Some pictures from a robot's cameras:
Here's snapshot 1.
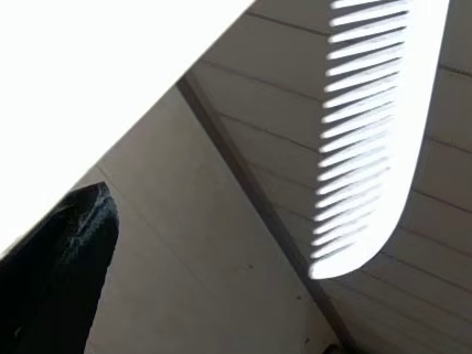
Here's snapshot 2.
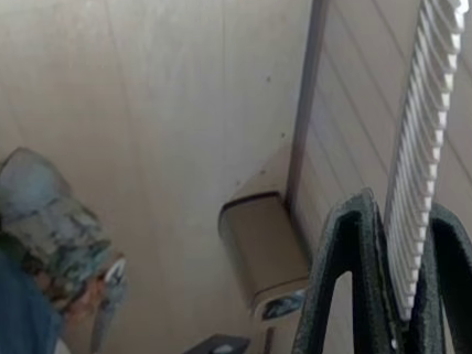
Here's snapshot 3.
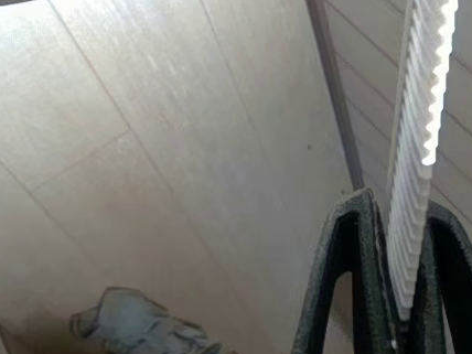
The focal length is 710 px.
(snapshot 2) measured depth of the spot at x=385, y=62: 42.7 in
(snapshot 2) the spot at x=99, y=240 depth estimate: 66.6 in
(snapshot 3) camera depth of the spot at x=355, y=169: 60.5 in
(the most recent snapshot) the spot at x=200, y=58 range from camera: 47.2 in
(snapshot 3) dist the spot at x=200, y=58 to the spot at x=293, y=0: 7.3 in
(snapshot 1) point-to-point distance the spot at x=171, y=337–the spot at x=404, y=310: 16.1 in
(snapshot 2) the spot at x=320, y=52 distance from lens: 52.9 in
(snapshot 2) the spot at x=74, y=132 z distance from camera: 55.3 in
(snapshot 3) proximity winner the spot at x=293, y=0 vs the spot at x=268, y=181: the spot at x=293, y=0
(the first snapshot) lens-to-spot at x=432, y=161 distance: 29.4 in
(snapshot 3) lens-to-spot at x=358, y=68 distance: 47.0 in
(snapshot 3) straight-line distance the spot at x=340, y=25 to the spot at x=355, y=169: 17.8 in
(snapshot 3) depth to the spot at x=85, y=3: 41.5 in
